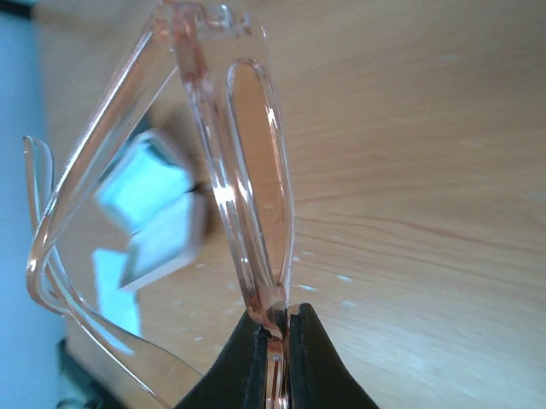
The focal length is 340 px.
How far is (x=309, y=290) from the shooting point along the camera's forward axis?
0.822ft

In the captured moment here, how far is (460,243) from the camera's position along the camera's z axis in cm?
17.8

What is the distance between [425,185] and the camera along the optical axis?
187mm

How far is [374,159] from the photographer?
0.207 m

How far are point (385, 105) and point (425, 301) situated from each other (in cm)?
11.8

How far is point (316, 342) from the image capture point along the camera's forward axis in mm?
69

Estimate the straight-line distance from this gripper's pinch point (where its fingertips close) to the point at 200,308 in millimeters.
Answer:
281

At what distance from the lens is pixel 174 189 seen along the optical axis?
1.080 feet

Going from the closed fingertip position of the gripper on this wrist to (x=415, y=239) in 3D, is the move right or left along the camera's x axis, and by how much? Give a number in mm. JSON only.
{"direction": "right", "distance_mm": 82}

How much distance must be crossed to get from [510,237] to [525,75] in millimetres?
77

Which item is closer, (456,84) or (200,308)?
(456,84)

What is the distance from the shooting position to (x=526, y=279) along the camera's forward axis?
0.159 metres

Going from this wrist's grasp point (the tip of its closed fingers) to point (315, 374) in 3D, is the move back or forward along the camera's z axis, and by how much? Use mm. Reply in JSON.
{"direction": "back", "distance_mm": 38}

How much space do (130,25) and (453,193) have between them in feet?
1.345

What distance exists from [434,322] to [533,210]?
8.0 cm

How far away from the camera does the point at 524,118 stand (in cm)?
15.4

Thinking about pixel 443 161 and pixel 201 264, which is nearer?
pixel 443 161

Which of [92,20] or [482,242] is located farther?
[92,20]

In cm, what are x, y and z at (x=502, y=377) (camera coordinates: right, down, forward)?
(11.8, 9.0, 16.9)

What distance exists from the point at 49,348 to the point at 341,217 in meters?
0.824

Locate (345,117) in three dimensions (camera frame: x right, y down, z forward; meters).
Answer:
(0.048, -0.056, 0.217)

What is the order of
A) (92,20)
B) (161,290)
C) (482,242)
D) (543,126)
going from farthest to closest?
(92,20), (161,290), (482,242), (543,126)

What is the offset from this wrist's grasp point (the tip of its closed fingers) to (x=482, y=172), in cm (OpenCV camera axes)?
(10.5, -4.8, 7.2)

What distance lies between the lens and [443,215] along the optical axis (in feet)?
0.598

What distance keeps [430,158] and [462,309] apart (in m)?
0.084

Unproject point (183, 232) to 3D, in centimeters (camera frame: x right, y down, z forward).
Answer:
(-8.0, 2.6, 30.1)

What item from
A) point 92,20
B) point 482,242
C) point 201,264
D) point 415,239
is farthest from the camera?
point 92,20
